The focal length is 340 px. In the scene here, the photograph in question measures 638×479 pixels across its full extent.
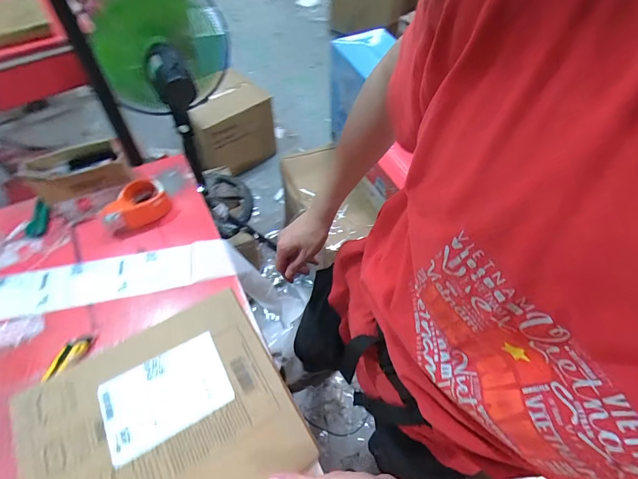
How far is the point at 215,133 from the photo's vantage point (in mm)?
1717

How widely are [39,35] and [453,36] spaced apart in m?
1.25

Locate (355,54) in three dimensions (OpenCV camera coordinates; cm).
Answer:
(14.3, -71.3, 130.0)

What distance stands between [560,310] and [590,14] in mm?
149

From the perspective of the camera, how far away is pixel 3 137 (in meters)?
1.73

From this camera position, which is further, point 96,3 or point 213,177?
point 213,177

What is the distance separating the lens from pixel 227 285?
0.71 meters

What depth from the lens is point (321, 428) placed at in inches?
53.30

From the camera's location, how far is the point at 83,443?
40.0 cm

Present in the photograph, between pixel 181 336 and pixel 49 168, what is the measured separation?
597mm

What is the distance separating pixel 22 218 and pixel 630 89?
3.539 ft

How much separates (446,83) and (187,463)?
1.531 feet

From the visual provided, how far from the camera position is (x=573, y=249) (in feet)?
0.57

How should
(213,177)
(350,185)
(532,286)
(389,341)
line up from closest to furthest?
1. (532,286)
2. (389,341)
3. (350,185)
4. (213,177)

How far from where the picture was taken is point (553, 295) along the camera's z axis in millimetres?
192

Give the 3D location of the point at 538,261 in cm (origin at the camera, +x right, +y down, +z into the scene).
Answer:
(12.4, 1.3, 19.0)

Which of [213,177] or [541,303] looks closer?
[541,303]

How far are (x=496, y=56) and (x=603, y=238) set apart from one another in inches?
4.14

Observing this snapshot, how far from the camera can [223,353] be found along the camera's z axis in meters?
0.47

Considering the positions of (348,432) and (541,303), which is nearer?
(541,303)

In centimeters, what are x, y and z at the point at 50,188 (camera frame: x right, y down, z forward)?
(-59.6, -11.3, 74.8)

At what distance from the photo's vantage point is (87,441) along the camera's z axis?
0.40 meters

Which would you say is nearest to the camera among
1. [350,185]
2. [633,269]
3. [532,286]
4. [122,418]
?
[633,269]
